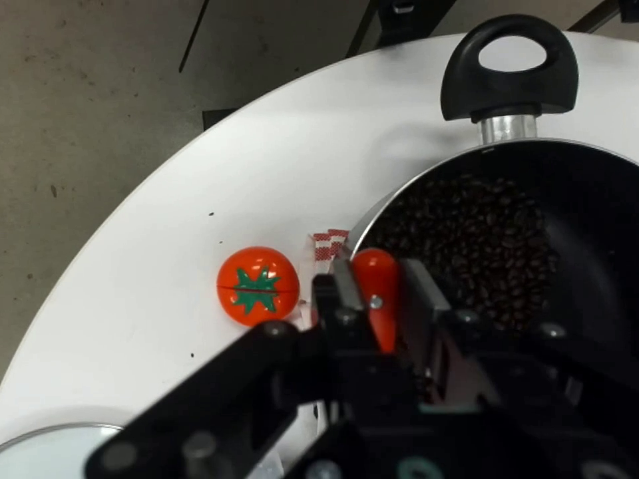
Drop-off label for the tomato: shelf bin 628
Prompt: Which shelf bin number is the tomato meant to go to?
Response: The tomato is meant to go to shelf bin 628.

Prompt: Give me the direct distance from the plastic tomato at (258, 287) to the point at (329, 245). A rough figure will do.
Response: 3 inches.

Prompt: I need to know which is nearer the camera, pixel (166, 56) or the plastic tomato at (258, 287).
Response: The plastic tomato at (258, 287).

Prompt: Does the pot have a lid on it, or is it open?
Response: The pot is open, with no lid on it.

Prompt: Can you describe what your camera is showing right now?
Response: My gripper is over a white round table, with a red object between its fingers, beside a dark pot of dark beans and a toy tomato.

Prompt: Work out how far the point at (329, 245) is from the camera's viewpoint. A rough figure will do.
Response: 15 inches.

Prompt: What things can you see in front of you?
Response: Toy tomato, dark pot, dark beans, red object, red-and-white checked item, white table

